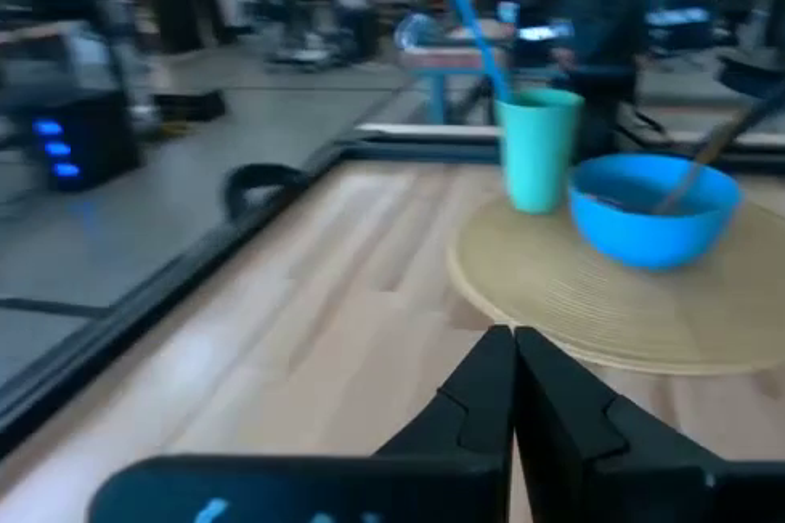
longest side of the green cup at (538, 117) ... 13.6 cm.
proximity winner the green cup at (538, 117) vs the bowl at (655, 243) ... The bowl.
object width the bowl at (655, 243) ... 13.7 cm.
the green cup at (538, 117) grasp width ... 7.6 cm.
